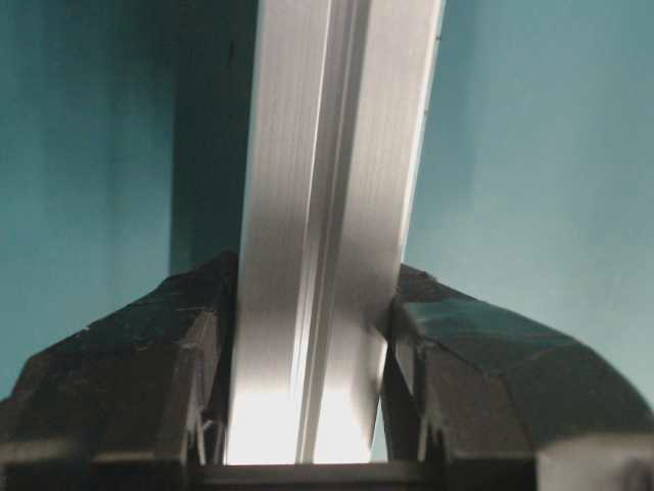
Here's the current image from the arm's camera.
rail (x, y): (327,235)
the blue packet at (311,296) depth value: no blue packet in this image
